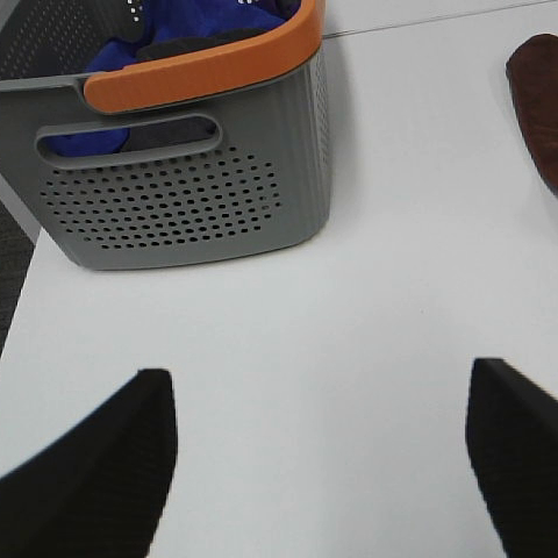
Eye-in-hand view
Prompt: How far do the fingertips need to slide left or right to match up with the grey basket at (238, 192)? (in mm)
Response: 51 millimetres left

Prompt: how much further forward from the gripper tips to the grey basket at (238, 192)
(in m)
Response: 0.303 metres

